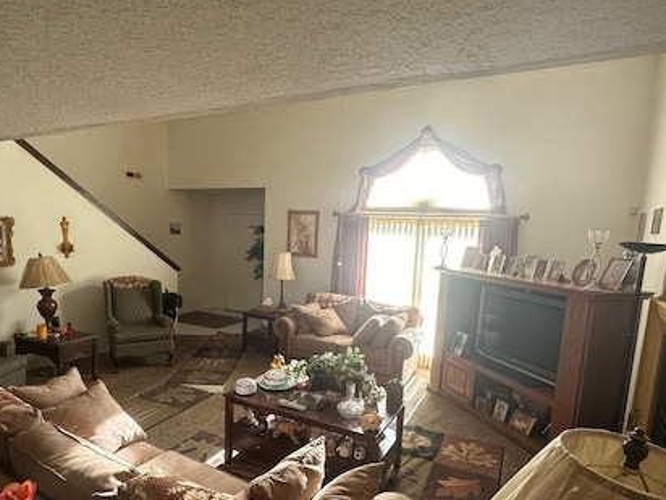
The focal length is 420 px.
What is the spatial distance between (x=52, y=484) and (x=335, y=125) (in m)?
4.91

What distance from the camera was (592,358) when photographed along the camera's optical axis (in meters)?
2.81

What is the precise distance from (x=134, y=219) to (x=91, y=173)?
34.5 inches

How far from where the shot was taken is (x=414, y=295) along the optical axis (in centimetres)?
495

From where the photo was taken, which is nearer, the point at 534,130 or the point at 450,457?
the point at 450,457

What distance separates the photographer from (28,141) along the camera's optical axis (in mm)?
4407

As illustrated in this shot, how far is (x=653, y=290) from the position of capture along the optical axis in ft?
10.0

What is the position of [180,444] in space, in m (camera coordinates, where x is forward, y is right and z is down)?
(2.74, -1.07, 1.36)

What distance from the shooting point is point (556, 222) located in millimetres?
4276

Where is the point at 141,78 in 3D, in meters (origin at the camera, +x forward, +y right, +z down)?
(1.13, -0.50, -0.44)

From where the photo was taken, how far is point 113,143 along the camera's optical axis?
6.13 m

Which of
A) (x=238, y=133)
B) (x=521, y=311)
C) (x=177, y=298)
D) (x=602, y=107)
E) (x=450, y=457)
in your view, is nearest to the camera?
(x=450, y=457)

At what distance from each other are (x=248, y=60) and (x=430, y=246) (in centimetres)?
415

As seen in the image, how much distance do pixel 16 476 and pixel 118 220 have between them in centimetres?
411

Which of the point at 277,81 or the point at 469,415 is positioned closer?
the point at 277,81

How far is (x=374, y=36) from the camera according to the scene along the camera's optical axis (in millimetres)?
862

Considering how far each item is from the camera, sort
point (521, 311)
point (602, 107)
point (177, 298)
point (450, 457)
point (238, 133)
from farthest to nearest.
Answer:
1. point (238, 133)
2. point (177, 298)
3. point (602, 107)
4. point (521, 311)
5. point (450, 457)

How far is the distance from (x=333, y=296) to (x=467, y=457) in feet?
8.34

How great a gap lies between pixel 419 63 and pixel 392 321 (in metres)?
3.36

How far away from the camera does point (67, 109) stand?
4.79 ft

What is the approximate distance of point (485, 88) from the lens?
4638 millimetres

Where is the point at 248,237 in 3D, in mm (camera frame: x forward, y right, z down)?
(7126, -1461, -179)

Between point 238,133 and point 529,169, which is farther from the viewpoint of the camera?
point 238,133
